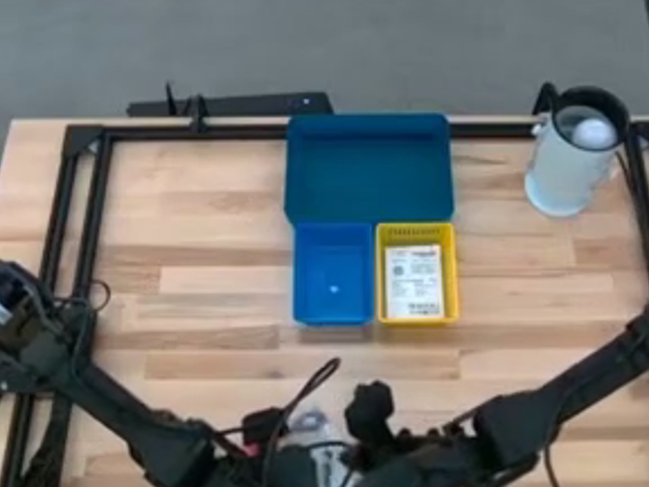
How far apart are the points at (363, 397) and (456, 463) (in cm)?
14.1
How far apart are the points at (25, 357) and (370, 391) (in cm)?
36.8
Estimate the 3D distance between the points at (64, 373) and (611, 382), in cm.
50.9
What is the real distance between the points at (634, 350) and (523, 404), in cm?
12.3
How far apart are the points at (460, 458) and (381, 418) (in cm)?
12.5
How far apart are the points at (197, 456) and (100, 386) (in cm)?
13.1
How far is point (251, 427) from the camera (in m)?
0.914
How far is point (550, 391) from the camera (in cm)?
70.6
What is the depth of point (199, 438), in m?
0.746
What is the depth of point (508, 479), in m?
0.719
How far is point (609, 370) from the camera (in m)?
0.674
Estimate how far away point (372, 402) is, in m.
0.819
